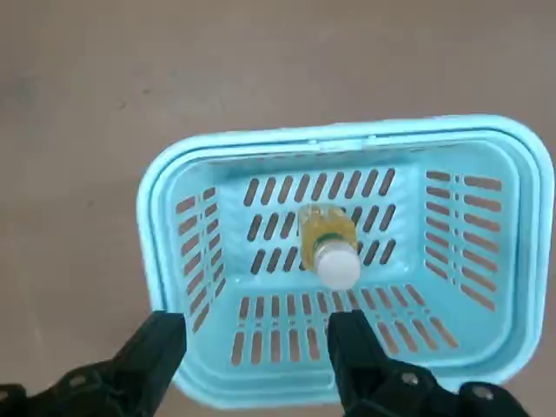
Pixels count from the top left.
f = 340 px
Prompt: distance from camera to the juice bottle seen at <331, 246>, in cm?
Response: 29.7 centimeters

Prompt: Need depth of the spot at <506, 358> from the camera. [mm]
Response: 290 millimeters

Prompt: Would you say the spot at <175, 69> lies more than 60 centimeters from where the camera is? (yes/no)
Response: no

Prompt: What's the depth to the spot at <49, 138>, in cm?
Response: 42.0 centimeters

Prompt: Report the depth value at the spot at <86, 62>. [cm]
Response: 40.3 centimeters

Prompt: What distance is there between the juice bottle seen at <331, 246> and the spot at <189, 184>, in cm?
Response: 14.2 centimeters

